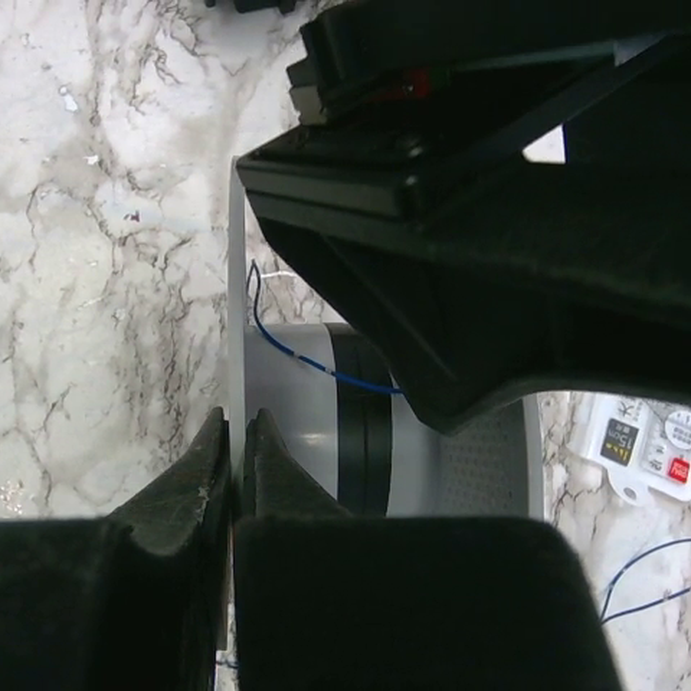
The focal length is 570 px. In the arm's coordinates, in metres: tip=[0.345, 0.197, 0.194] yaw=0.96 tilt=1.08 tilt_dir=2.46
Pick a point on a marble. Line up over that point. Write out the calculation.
Marble: at (19, 159)
Where the gripper would land: (225, 447)
Gap right in the image ≈ -0.128 m
Gap up in the image ≈ 0.178 m
Image right, in the arm's axes = (cos(yaw), sin(yaw)) = (cos(0.96), sin(0.96)) = (0.574, 0.819)
Image up, in the arm's axes = (-sin(yaw), cos(yaw)) = (-0.819, 0.574)
Move = gap right · image right + gap up · image up = -0.128 · (0.574, 0.819) + 0.178 · (-0.819, 0.574) = (-0.219, -0.003) m
Goal = tip + move = (0.345, 0.197) + (-0.219, -0.003) = (0.126, 0.194) m
Distance to move = √((-0.219)² + (-0.003)²) = 0.219 m
Lined up before moving (within 0.02 m)? 0.219 ≥ 0.02, so no
